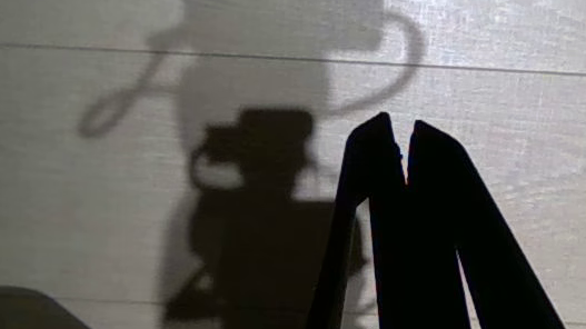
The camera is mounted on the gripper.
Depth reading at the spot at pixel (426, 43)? Approximately 49.2 centimeters.
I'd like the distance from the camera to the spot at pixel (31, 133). About 53.5 centimeters from the camera.
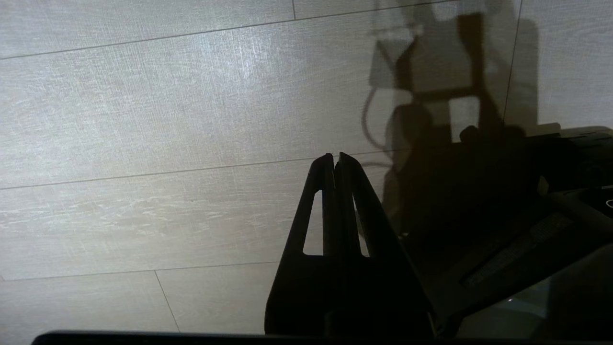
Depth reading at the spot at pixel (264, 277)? Approximately 58.5 centimeters.
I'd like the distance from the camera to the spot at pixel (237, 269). About 58.2 centimeters from the camera.
